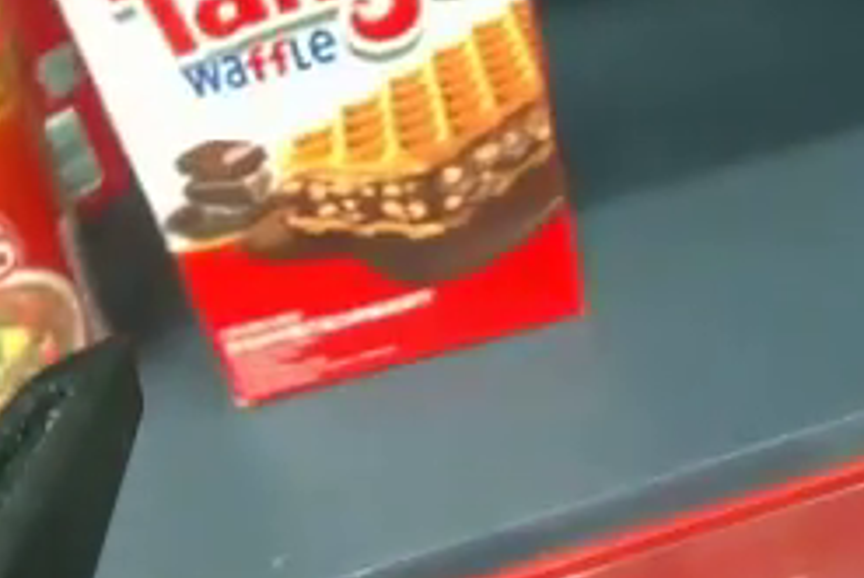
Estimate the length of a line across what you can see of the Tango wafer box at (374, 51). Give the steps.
Actual size ≈ 9.8 cm
Edge pixels: (114, 121), (533, 9)
Apparent size = sqrt((533 - 114)^2 + (121 - 9)^2) = 434 px
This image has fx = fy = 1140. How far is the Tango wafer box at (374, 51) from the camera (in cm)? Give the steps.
Depth = focal length * actual size / apparent size = 1140 * 9.8 / 434 = 25.7 cm
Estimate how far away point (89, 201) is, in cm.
40.4
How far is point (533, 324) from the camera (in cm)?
31.1
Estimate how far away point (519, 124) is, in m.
0.274
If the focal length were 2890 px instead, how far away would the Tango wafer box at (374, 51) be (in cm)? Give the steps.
Depth = focal length * actual size / apparent size = 2890 * 9.8 / 434 = 65.3 cm
